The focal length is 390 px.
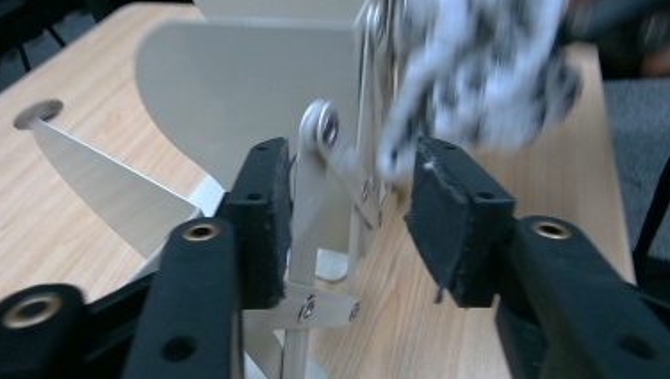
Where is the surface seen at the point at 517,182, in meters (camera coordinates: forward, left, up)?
(0.267, -0.125, 0.005)

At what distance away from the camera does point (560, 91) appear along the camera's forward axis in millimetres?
162

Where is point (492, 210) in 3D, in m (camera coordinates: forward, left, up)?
(0.076, -0.030, -0.004)

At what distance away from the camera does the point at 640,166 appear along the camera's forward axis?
112.5cm

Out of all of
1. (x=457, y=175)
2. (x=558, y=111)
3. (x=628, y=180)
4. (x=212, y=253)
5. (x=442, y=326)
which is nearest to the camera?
(x=212, y=253)

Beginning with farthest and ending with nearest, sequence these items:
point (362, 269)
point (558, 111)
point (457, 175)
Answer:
point (362, 269), point (558, 111), point (457, 175)

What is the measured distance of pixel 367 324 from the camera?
212mm

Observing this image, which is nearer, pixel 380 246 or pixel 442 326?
pixel 442 326

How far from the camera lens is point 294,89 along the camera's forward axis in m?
0.141

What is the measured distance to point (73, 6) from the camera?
1933mm

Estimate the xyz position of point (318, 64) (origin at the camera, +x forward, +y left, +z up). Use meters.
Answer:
(0.129, 0.006, 0.042)

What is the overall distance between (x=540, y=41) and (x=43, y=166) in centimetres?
38.4

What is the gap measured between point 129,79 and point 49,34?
76.56 inches

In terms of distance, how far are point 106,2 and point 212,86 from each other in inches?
60.70

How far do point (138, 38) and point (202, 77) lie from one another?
40.5cm

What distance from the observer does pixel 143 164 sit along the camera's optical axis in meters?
0.319

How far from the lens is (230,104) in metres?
0.159

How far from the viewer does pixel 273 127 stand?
16.0 cm

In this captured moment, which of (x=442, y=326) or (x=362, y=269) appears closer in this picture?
(x=442, y=326)

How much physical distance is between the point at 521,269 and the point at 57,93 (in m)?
0.491

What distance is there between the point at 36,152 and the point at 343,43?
0.356 m

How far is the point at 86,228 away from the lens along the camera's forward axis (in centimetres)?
28.0

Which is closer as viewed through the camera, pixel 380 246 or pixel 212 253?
pixel 212 253
